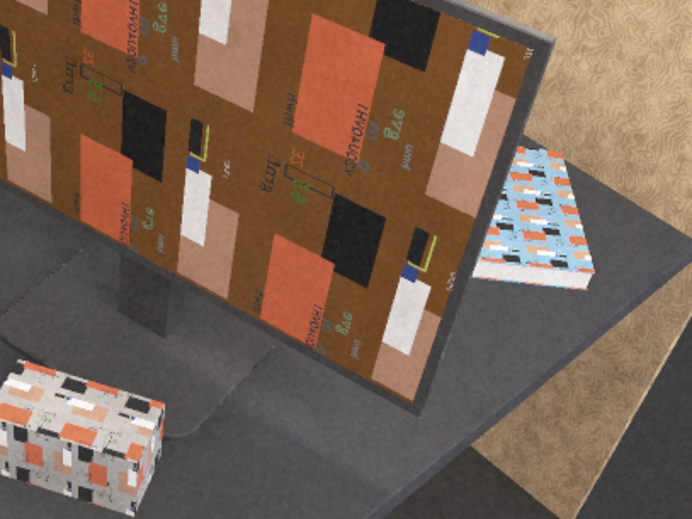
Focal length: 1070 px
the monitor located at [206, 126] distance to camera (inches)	31.1
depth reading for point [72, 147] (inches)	34.6
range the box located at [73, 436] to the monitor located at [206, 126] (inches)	10.1
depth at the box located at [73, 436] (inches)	31.6
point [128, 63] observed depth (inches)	31.3
